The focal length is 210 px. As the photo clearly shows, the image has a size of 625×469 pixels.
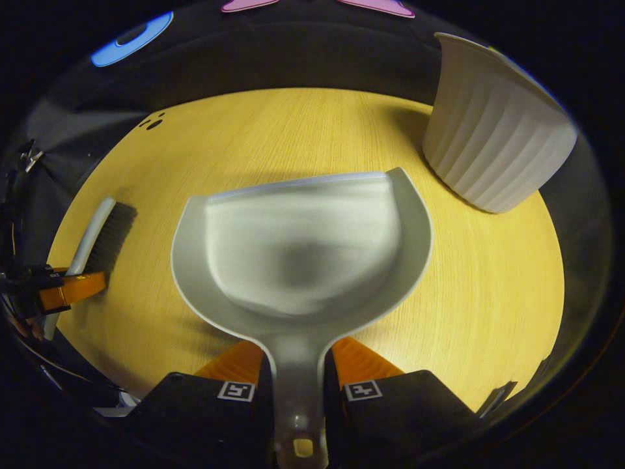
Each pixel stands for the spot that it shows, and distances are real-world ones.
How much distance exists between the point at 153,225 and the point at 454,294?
34.4 centimetres

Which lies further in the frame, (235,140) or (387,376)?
(235,140)

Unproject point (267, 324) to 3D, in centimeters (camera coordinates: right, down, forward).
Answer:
(-2.7, 6.3, 11.6)

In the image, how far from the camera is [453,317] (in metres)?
0.15

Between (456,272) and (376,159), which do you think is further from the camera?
(376,159)

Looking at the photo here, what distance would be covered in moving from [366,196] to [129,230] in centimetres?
29.1

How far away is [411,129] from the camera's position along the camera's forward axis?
0.29 m

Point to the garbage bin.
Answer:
[491,143]

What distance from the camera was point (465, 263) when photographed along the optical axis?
0.17 metres

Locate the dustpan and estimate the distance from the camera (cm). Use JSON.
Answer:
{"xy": [303, 260], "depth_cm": 14.6}

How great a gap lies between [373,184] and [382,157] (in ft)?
0.40

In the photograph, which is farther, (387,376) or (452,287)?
(452,287)

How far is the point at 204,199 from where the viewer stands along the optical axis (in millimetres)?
163

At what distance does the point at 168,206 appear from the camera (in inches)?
8.49

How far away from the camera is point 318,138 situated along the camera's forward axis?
0.27 meters

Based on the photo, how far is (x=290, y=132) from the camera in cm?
27.5

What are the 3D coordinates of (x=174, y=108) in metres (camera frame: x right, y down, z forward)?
(-0.385, -0.421, 0.394)

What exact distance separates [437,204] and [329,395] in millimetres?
233

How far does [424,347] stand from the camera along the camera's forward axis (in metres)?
0.14
